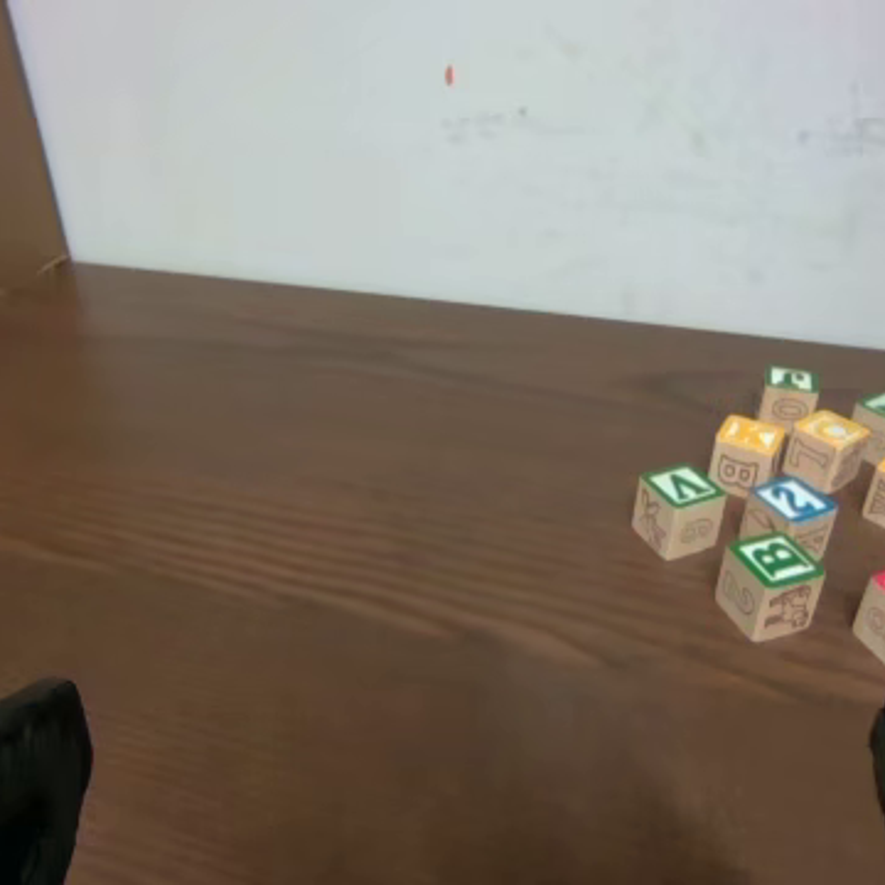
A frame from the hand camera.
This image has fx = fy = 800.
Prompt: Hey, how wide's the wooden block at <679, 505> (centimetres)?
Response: 3.9

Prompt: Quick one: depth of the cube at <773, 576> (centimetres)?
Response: 31.9

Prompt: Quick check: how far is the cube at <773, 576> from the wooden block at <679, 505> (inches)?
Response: 2.1

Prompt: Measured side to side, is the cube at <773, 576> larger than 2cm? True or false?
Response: true

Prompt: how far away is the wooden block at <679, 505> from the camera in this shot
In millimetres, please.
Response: 359

